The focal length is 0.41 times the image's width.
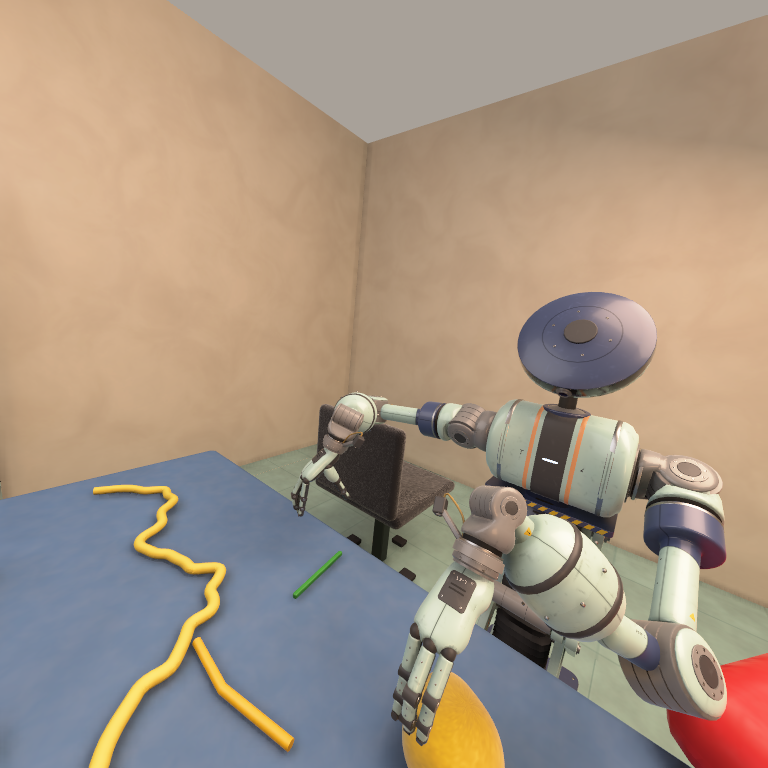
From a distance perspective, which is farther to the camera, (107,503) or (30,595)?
(107,503)

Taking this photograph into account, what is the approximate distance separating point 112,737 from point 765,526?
280.2cm

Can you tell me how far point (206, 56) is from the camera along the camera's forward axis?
6.900ft

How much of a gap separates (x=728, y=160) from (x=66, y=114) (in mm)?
3446

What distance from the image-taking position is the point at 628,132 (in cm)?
202.2

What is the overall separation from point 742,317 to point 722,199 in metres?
0.65

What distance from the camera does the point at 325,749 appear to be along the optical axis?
0.50 metres

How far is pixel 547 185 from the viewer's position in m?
2.32

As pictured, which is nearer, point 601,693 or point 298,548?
point 298,548

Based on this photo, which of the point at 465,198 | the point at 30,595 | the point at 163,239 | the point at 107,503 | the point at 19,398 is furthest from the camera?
the point at 465,198

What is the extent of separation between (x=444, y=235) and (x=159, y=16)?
2.18 m

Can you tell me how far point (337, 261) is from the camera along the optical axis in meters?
3.24

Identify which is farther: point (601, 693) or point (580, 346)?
point (601, 693)

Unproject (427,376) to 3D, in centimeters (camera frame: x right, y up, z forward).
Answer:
(39.8, 6.9, 305.5)

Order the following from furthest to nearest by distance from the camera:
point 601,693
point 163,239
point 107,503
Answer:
point 163,239 > point 601,693 > point 107,503

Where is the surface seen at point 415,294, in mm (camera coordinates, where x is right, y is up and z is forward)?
(288, 820, 3059)

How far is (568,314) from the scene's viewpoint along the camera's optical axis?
0.78 meters

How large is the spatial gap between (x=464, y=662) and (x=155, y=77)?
3.03m

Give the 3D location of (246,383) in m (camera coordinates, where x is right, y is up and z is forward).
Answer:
(-1.131, 0.004, 2.747)

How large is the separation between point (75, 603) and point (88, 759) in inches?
13.05

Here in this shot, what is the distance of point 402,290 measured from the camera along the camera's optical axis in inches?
123.79

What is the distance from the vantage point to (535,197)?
7.775 feet

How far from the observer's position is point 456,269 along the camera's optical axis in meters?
2.79
